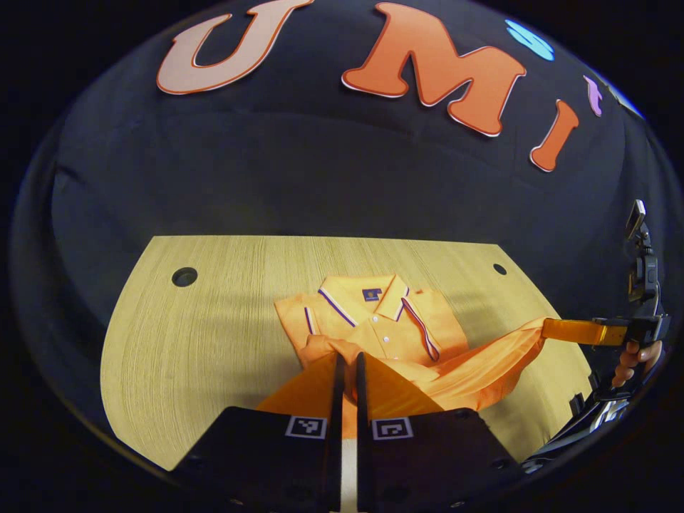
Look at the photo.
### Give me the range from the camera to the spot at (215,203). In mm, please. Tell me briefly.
Close to 413 mm.

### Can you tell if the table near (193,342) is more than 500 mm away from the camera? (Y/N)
N

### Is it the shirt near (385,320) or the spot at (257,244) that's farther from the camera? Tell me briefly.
the spot at (257,244)

